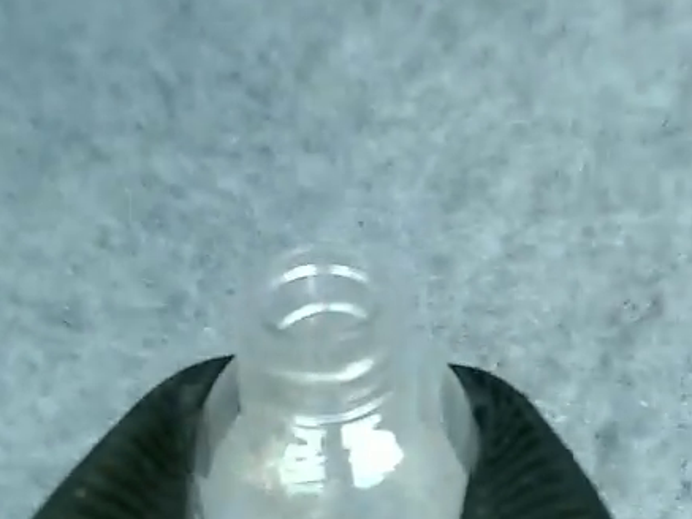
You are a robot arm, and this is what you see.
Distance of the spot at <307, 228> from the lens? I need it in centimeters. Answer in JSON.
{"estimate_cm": 18.3}
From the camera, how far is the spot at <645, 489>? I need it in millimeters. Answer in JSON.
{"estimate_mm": 213}
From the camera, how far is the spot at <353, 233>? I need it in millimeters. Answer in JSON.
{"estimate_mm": 183}
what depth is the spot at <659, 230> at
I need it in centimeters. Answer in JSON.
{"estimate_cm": 18.0}
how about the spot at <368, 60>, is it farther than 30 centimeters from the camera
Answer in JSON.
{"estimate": false}
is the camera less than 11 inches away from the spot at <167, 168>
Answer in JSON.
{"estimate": true}
